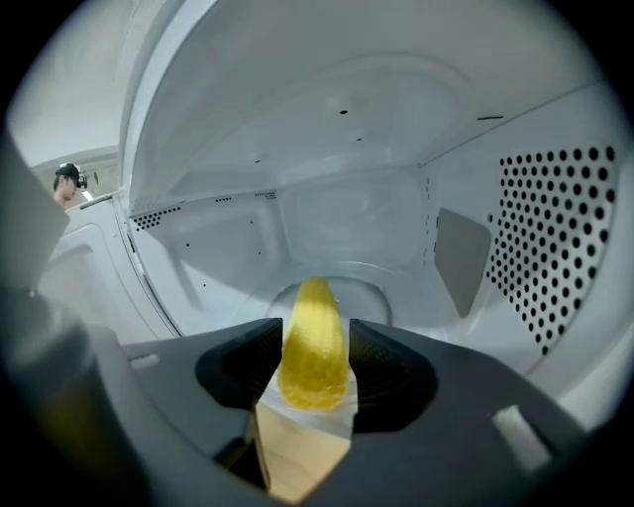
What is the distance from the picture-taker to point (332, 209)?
0.910ft

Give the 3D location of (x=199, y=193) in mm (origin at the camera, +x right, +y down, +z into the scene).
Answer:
(-152, -74, 157)

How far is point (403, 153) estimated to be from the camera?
0.497ft

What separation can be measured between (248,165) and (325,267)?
0.225 m

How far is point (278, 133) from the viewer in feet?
0.331

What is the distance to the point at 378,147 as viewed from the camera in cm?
14.1

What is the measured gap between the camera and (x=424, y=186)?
18.3 cm

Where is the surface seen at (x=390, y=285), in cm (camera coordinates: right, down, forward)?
(11.6, 5.5, 21.8)

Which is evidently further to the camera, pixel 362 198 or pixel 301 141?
pixel 362 198

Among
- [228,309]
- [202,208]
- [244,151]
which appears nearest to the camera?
[244,151]

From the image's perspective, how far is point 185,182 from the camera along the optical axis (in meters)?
0.123

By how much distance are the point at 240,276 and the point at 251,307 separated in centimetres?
6.1

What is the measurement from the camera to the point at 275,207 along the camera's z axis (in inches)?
12.13

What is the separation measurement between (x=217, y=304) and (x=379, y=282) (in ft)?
0.863

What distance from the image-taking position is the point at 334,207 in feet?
0.898

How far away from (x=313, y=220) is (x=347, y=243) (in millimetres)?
82

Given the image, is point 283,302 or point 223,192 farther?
point 283,302
